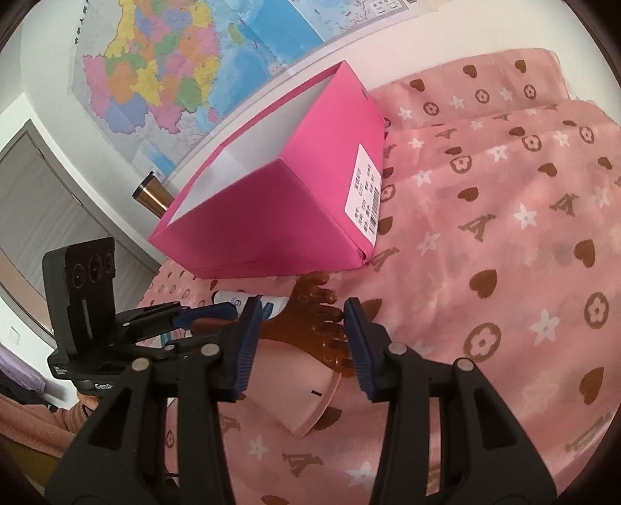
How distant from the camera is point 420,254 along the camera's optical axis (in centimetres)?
14.7

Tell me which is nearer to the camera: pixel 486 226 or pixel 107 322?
pixel 486 226

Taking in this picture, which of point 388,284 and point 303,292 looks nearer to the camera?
point 303,292

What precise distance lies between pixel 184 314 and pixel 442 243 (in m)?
0.211

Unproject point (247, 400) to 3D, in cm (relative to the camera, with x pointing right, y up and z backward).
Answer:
(-4.2, -12.1, -15.2)

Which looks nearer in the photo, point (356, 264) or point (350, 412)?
point (350, 412)

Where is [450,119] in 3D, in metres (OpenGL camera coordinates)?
(0.190, 0.159, -0.230)

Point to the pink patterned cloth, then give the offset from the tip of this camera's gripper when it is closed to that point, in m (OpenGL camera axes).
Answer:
(503,233), offset (0.127, 0.043, 0.019)

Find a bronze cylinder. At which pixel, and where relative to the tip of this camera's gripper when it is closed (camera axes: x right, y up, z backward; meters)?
(149, 196), offset (-0.387, 0.156, -0.382)

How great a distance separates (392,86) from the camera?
0.251 meters

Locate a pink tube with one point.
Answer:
[294,383]

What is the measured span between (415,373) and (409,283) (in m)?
0.086

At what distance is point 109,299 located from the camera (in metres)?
0.156

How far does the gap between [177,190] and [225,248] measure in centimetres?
60.9

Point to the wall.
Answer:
[479, 32]

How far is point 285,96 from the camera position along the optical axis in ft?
1.008

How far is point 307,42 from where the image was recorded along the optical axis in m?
0.253

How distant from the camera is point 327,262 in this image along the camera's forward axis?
18.4 centimetres

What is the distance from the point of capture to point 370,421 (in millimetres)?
96

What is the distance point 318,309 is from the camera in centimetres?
12.4

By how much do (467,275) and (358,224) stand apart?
3.26 inches
